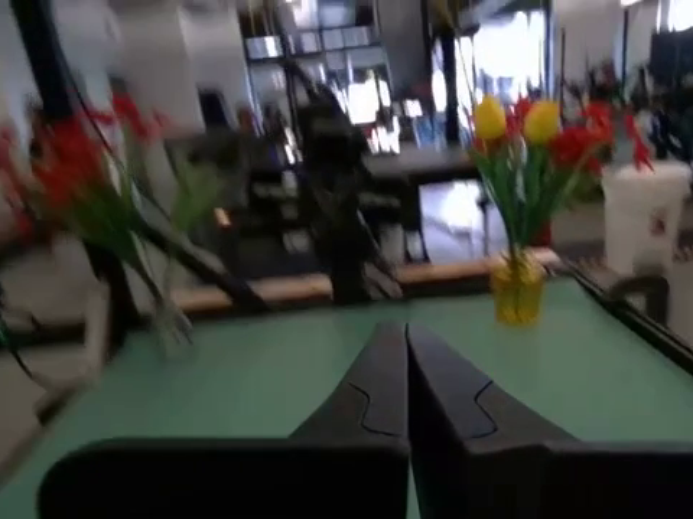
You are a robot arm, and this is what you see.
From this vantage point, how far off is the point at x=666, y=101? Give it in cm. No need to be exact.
Around 416 cm.
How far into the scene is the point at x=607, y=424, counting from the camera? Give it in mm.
Around 439 mm.
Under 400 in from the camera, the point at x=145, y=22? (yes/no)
Yes.
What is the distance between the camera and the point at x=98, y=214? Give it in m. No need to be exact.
Around 0.58 m.
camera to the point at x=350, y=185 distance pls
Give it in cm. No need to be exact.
Around 54 cm.
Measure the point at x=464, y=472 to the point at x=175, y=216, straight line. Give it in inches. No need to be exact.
Around 26 in.
